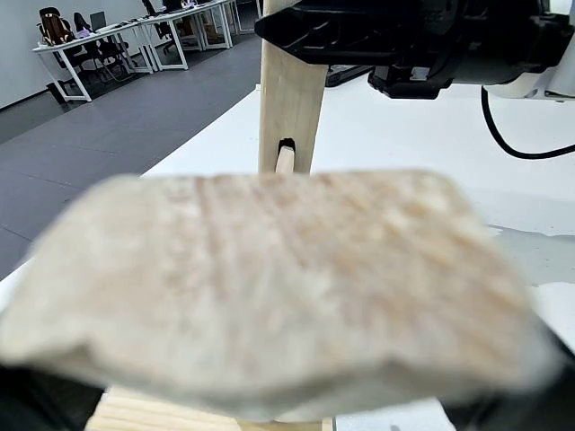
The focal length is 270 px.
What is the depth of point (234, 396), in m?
0.049
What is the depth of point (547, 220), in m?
0.303
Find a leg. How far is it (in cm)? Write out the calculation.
Position in the image: (292, 84)
Endpoints: (261, 106), (320, 109)
Apparent size = sqrt((320 - 261)^2 + (109 - 106)^2) = 59 px
Real size: about 3.4 cm
Depth = focal length * real size / apparent size = 270 * 3.4 / 59 = 15.6 cm
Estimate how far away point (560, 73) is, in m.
0.146
